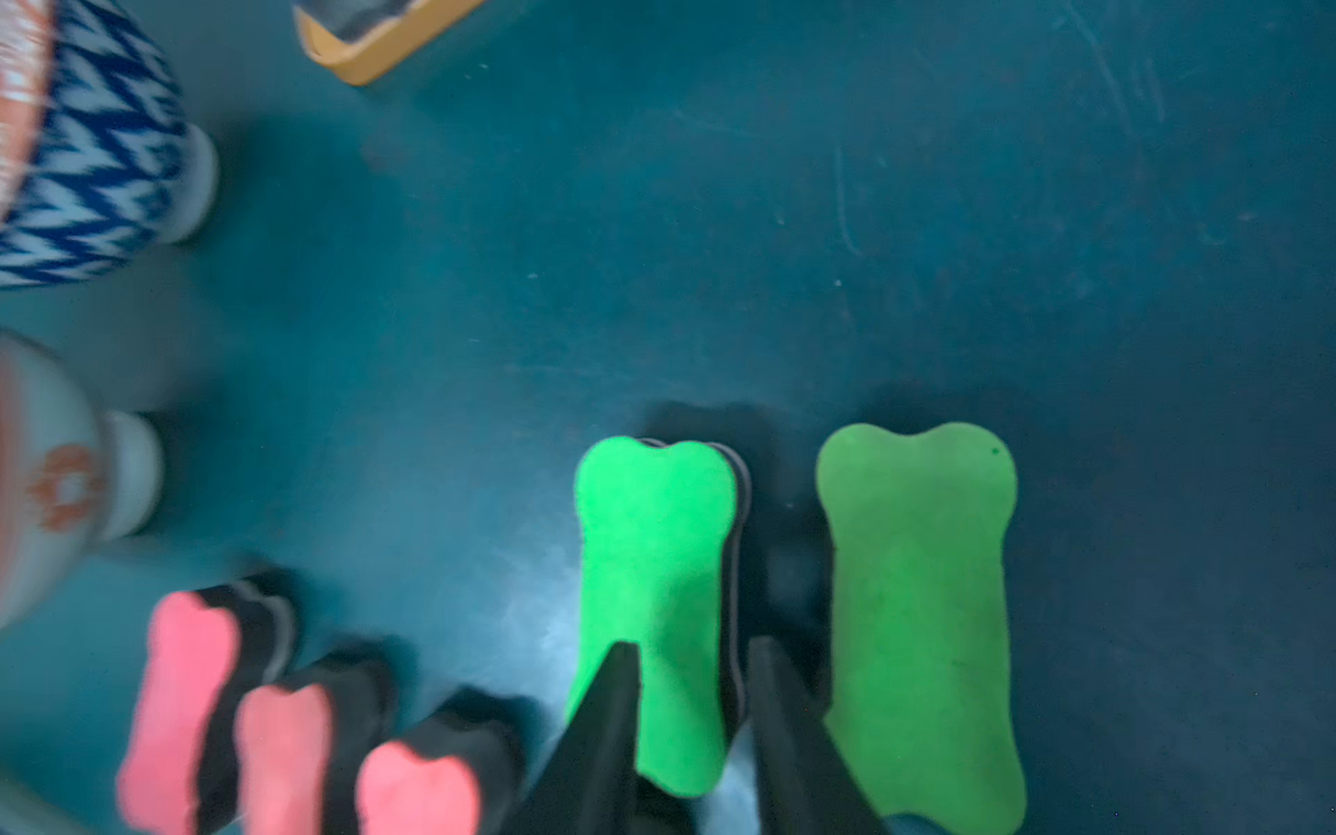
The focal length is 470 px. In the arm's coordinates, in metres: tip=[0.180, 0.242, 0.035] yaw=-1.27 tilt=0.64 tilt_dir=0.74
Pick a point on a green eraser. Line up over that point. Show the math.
Green eraser: at (650, 550)
Going straight down, the gripper lands at: (699, 681)
Error right in the image ≈ -0.010 m
Error up in the image ≈ 0.024 m
Image right, in the arm's axes = (cos(yaw), sin(yaw)) = (cos(-1.27), sin(-1.27)) = (0.296, -0.955)
Image up, in the arm's axes = (-sin(yaw), cos(yaw)) = (0.955, 0.296)
Move = error right × image right + error up × image up = -0.010 × (0.296, -0.955) + 0.024 × (0.955, 0.296) = (0.020, 0.017) m
Goal = tip + move = (0.180, 0.242) + (0.020, 0.017) = (0.200, 0.259) m
Distance to move = √(0.020² + 0.017²) = 0.026 m
Lined up to begin with (within 0.02 m)? 0.026 ≥ 0.02, so no
